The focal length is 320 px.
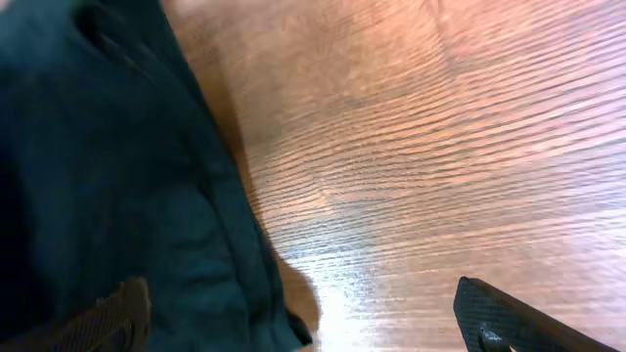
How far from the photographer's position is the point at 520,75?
12.8 centimetres

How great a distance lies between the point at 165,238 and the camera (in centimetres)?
20.4

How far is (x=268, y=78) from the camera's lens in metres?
0.166

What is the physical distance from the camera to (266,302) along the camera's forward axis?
0.200 meters

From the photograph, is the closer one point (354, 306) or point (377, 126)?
point (377, 126)

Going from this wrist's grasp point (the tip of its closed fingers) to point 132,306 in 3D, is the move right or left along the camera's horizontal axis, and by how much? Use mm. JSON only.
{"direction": "left", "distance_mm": 47}

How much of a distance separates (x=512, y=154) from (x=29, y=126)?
29.6cm

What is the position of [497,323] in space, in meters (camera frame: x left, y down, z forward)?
(-0.046, 0.036, 0.077)

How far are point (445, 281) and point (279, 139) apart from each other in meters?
0.115

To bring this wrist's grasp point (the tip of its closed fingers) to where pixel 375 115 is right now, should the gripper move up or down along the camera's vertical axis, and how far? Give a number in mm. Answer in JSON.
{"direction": "up", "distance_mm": 63}

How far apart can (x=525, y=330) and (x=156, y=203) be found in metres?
0.199

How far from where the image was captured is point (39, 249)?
23.2 centimetres

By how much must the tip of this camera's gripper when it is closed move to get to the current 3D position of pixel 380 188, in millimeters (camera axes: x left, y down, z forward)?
(-36, -28, 67)

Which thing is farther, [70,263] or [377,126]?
[70,263]

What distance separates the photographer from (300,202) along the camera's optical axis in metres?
0.180

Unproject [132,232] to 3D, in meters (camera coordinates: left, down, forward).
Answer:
(0.119, 0.038, 0.211)

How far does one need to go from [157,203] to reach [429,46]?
17.9cm

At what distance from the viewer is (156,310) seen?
0.693ft

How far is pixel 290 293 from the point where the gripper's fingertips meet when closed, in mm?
114

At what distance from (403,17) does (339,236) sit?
11.3 cm

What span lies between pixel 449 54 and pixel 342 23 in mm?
49

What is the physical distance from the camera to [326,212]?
17.6cm

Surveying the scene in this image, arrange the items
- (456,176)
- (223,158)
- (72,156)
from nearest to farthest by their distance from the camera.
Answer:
(456,176) → (223,158) → (72,156)

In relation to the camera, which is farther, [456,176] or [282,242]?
[282,242]

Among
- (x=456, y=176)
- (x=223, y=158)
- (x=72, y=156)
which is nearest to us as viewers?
(x=456, y=176)

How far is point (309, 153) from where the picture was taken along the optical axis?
6.67 inches

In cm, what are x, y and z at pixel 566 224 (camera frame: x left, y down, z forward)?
(-11.2, 2.2, 13.7)
